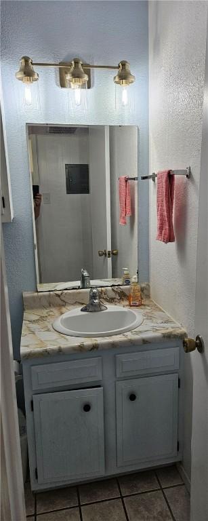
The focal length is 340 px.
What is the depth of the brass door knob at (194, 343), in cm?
102.1
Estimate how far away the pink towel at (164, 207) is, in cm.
154.9
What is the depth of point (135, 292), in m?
1.930
